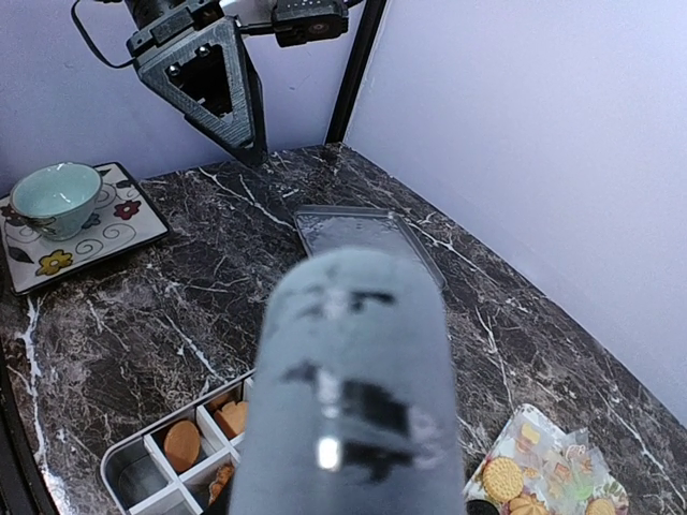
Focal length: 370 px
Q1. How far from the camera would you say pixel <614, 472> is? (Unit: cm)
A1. About 32.1 centimeters.

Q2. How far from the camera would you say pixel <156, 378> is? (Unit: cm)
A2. About 29.7 centimeters.

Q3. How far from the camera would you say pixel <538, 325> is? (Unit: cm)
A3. About 50.2 centimeters.

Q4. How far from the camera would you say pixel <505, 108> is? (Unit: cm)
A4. About 55.6 centimeters.

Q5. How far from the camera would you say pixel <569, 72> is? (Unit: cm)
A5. About 45.4 centimeters.

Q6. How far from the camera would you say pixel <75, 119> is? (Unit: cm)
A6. About 41.8 centimeters.

